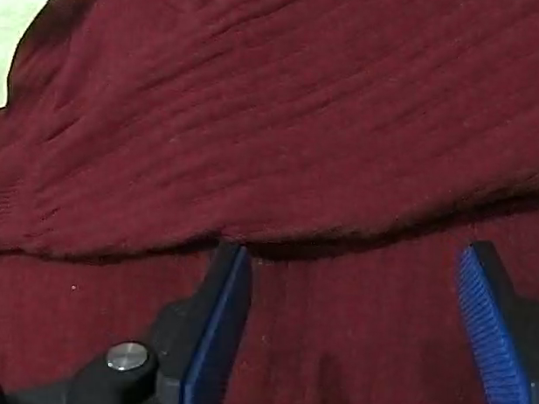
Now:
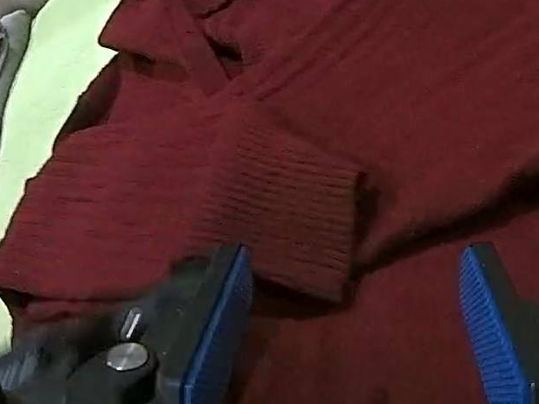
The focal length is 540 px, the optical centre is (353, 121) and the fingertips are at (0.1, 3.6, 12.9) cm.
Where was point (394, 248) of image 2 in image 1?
[451, 212]
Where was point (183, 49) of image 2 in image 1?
out of view
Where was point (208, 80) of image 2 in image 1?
out of view
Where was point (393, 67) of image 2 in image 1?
out of view
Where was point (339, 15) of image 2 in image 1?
out of view
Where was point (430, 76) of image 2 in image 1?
[502, 3]
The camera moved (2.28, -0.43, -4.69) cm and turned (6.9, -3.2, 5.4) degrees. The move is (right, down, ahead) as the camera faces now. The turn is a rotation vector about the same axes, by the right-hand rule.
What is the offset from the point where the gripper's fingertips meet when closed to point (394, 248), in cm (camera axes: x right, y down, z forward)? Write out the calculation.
Same point in image 1: (451, 212)
Lens distortion: small
Corrected for the turn = (451, 212) rotated by (-6.9, 3.2, -5.4) degrees = (497, 270)
Shift in x = 497 − 394 = 103 px
Pixels from centre = 497 − 353 = 144 px
Depth = (focal length × move right − pixels from centre × move ahead) / shift = (540 × 2.28 − 144 × (-4.69)) / 103 = (1231.2 − (-675.36)) / 103 = 1906.56 / 103 = 18.5 cm
Right of the camera = (x − centre x) × depth / focal length = (394 − 353) × 18.5 / 540 = 1.4 cm
Down from the camera = (y − centre y) × depth / focal length = (248 − 121) × 18.5 / 540 = 4.4 cm
Offset = (right, down, depth) − fingertips = (1.4, 4.4, 18.5) − (0.1, 3.6, 12.9) = (1.3, 0.8, 5.6) cm
Between the fingers? no
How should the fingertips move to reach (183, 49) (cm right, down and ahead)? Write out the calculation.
Same point in image 1: out of view, so can't triangulate
Depth by eye ≈ 34.2 cm
Right of the camera ≈ -11.2 cm
Down from the camera ≈ -4.8 cm
Offset = (right, down, depth) − fingertips = (-11.2, -4.8, 34.2) − (0.1, 3.6, 12.9) = (-11.3, -8.4, 21.3) cm
Between the fingers? no
